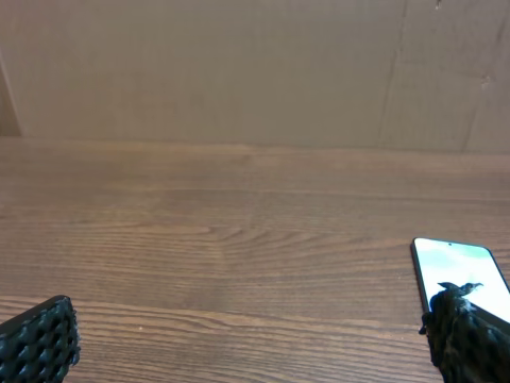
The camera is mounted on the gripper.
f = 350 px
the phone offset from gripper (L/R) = Right: 0.212 m.
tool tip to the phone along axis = 0.205 m.
